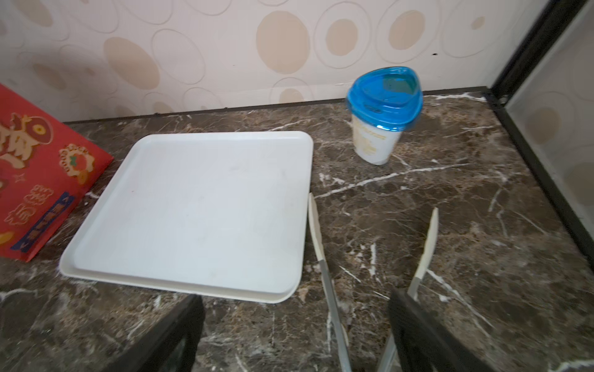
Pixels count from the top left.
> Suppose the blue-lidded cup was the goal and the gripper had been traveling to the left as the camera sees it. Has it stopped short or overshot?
overshot
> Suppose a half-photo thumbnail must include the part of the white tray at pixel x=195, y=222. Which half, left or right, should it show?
left
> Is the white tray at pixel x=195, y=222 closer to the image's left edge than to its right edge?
yes
